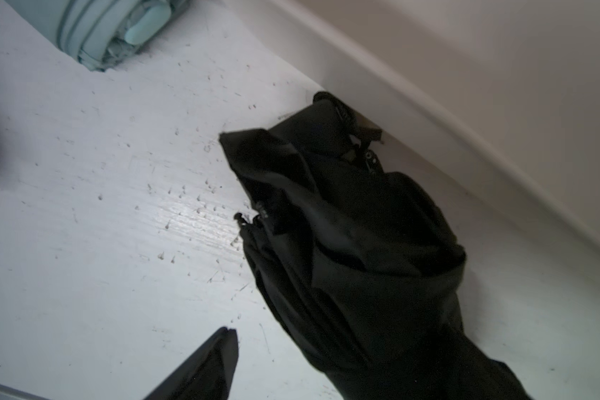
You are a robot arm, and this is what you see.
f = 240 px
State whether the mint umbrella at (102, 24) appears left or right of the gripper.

Left, judging by the image.

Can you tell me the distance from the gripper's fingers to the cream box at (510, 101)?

I estimate 5.4 in.

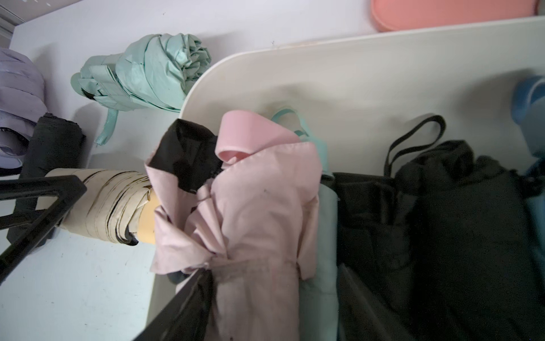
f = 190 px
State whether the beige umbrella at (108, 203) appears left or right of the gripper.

Left, judging by the image.

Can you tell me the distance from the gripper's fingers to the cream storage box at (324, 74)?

I estimate 5.2 in.

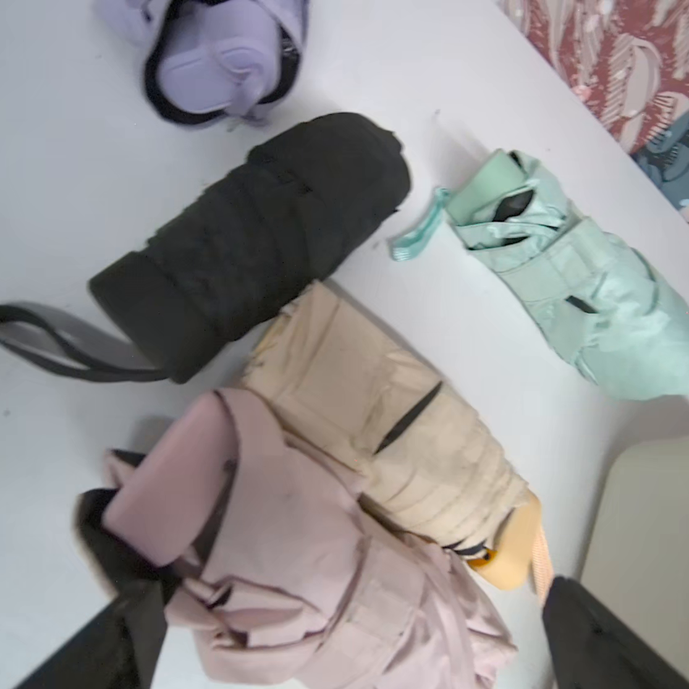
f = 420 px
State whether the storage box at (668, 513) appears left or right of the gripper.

Right, judging by the image.

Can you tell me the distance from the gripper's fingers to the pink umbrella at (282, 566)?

I estimate 1.9 in.

